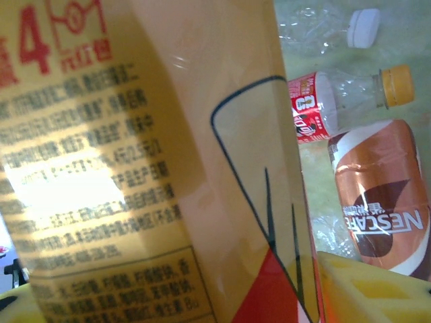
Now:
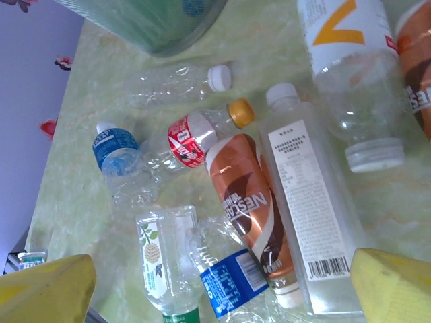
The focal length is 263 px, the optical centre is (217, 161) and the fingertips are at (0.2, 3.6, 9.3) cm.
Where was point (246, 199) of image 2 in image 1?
[394, 215]
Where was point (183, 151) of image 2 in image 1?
[298, 123]
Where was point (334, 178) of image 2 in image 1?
out of view
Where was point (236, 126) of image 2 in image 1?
[383, 104]
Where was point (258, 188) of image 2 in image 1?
[414, 204]
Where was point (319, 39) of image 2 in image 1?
out of view
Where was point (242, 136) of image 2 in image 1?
[401, 125]
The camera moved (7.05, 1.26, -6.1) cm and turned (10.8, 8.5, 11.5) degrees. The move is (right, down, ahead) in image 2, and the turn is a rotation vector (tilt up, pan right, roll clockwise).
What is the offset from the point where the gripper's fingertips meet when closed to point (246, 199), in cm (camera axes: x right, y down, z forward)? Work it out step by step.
In image 1: (394, 215)
Lens distortion: small
Corrected for the turn = (394, 215) rotated by (-10.8, -8.5, -11.5) degrees = (360, 230)
Disparity in x = 360 - 246 = 114 px
Pixels from centre = 360 - 217 = 143 px
Depth = (focal length · move right - pixels from centre · move ahead) / disparity = (263 · 7.05 - 143 · (-6.1)) / 114 = (1854.15 - (-872.3)) / 114 = 2726.45 / 114 = 23.9 cm
Right of the camera = (x - centre x) · depth / focal length = (246 - 217) · 23.9 / 263 = 2.6 cm
Down from the camera = (y - centre y) · depth / focal length = (199 - 161) · 23.9 / 263 = 3.5 cm
Offset = (right, down, depth) - fingertips = (2.6, 3.5, 23.9) - (0.2, 3.6, 9.3) = (2.4, -0.1, 14.6) cm
If I closed now, would that point be between the fingertips? no
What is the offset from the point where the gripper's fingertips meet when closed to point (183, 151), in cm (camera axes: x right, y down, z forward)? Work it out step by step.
In image 1: (298, 123)
Lens distortion: small
Corrected for the turn = (298, 123) rotated by (-10.8, -8.5, -11.5) degrees = (252, 162)
Disparity in x = 252 - 183 = 69 px
Pixels from centre = 252 - 217 = 35 px
Depth = (focal length · move right - pixels from centre · move ahead) / disparity = (263 · 7.05 - 35 · (-6.1)) / 69 = (1854.15 - (-213.5)) / 69 = 2067.65 / 69 = 30.0 cm
Right of the camera = (x - centre x) · depth / focal length = (183 - 217) · 30.0 / 263 = -3.9 cm
Down from the camera = (y - centre y) · depth / focal length = (151 - 161) · 30.0 / 263 = -1.1 cm
Offset = (right, down, depth) - fingertips = (-3.9, -1.1, 30.0) - (0.2, 3.6, 9.3) = (-4.1, -4.7, 20.7) cm
If I closed now, would that point be between the fingertips? no
